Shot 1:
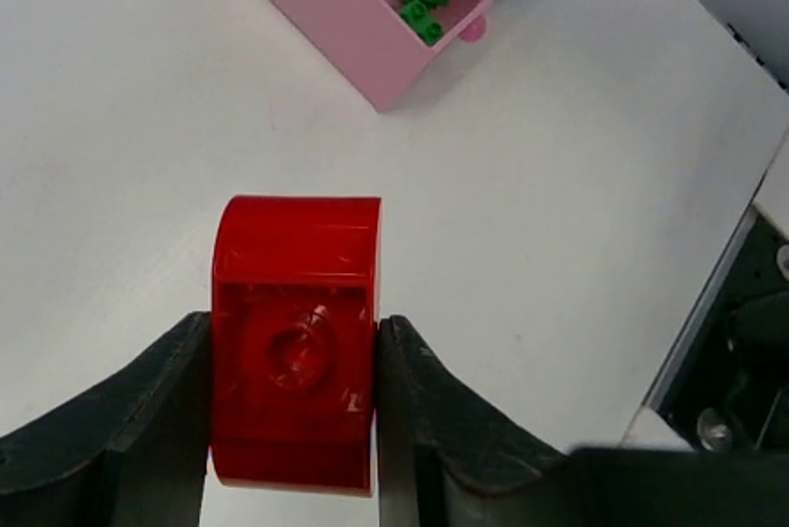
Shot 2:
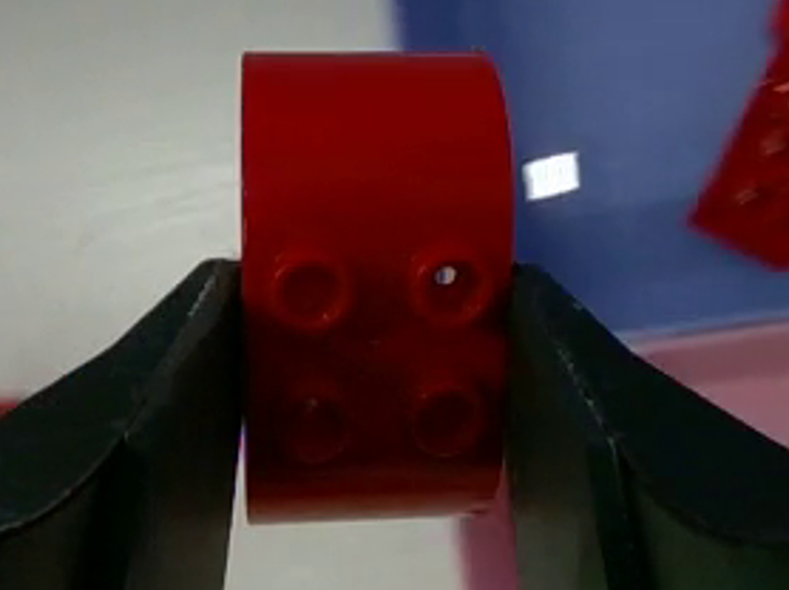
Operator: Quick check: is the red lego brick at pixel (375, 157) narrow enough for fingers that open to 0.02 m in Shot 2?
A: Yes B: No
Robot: B
